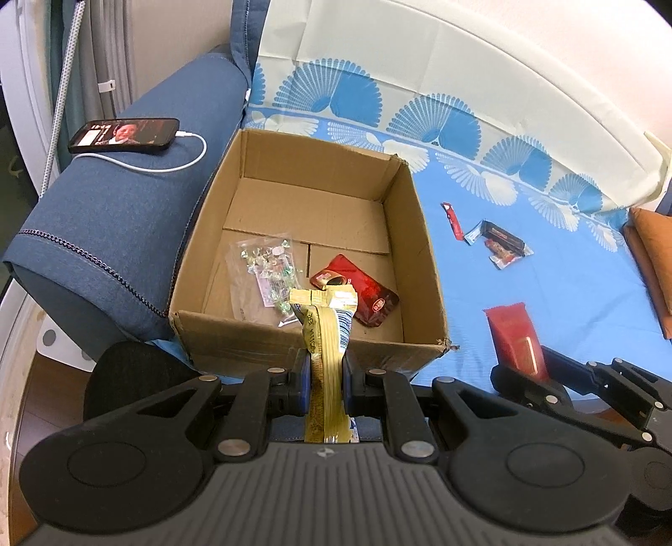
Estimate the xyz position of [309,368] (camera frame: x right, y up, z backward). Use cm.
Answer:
(-0.8, -3.6, -12.5)

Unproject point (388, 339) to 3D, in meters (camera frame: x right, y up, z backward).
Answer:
(0.079, -0.075, -0.401)

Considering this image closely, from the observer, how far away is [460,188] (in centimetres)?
69.2

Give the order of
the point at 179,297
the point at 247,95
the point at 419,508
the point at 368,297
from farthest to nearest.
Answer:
1. the point at 247,95
2. the point at 368,297
3. the point at 179,297
4. the point at 419,508

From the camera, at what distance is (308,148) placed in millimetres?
472

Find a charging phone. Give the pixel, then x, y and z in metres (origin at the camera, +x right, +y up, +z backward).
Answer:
[124, 135], at (-0.270, 0.194, -0.316)

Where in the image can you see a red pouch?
[361,294]

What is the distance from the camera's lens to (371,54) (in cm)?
58.8

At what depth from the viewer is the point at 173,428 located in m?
0.06

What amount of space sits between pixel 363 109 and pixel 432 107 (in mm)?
178

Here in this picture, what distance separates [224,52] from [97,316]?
0.69 metres

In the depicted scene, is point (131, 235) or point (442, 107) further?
point (442, 107)

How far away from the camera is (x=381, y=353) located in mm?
290

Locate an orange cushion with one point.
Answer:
(651, 252)

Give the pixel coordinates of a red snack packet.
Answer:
(517,340)

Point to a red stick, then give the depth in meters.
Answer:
(452,221), 0.615 meters

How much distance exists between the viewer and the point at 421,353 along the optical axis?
0.30 meters

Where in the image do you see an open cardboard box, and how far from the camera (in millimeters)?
[416,235], 417 millimeters

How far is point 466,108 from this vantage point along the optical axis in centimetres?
67.0

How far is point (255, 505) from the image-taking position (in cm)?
4.3

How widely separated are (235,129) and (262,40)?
0.23 metres

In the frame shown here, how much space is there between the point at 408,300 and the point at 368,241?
12.6cm

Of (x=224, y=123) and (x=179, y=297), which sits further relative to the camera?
(x=224, y=123)
